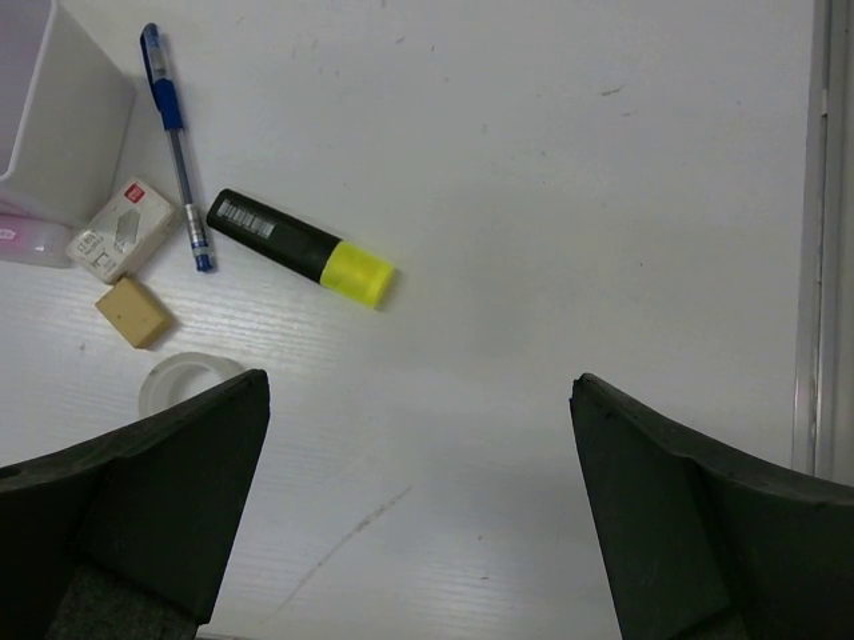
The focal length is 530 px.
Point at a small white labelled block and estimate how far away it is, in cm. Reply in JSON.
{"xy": [122, 230], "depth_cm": 27.7}
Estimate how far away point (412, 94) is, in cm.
30.9
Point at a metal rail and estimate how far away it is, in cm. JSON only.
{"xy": [815, 202], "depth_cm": 31.4}
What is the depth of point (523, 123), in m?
0.310
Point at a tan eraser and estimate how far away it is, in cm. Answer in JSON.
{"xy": [131, 310], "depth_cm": 27.5}
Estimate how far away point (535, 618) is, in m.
0.277
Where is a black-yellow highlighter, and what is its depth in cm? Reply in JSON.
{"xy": [300, 247], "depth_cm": 28.0}
